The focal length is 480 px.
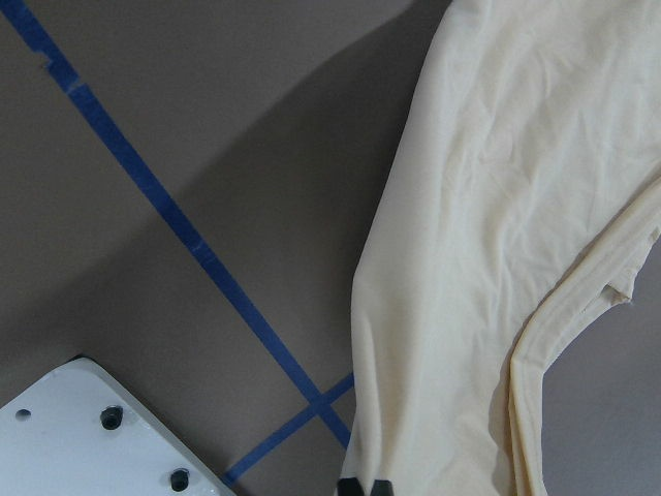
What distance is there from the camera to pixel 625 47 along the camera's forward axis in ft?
1.051

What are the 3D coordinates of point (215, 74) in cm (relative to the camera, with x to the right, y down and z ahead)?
(-6.0, -9.2, 25.1)

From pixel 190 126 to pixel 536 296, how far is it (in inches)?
10.75

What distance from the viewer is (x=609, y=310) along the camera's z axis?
16.32 inches

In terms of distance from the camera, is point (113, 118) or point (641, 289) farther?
point (641, 289)

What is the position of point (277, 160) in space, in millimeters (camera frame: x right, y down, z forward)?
(-31, -51, 274)

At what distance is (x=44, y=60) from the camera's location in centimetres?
22.1

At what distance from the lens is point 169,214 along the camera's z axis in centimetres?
25.9

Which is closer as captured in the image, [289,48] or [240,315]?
[289,48]

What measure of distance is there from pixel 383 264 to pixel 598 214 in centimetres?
23.5

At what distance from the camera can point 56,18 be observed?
21.9cm

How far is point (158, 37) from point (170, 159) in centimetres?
6.0

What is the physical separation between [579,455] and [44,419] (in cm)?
45.1

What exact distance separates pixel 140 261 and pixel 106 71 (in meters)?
0.097

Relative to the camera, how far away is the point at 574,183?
1.115ft

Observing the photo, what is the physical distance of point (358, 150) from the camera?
288mm

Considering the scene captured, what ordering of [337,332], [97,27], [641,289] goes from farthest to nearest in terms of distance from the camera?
[641,289] > [337,332] > [97,27]

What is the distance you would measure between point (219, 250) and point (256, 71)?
0.329 ft

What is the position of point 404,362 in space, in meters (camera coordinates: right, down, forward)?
(0.029, 0.044, 0.192)

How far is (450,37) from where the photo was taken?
10.92 inches

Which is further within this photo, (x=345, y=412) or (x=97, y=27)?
(x=345, y=412)

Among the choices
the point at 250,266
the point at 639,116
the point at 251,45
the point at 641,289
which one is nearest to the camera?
the point at 251,45

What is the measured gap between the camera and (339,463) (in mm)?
344
